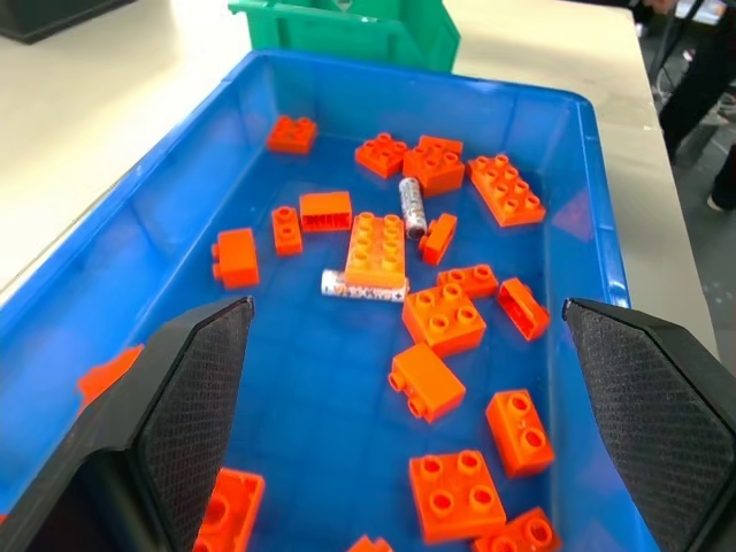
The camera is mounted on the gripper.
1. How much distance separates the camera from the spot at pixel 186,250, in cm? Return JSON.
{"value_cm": 26}
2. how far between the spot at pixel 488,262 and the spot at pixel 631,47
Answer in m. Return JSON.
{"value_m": 0.43}
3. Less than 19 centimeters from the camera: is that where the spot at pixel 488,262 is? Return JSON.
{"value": false}
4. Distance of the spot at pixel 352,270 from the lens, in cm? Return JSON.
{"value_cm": 23}
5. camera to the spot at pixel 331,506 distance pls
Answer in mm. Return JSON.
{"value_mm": 178}
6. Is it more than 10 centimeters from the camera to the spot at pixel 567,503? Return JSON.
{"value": true}
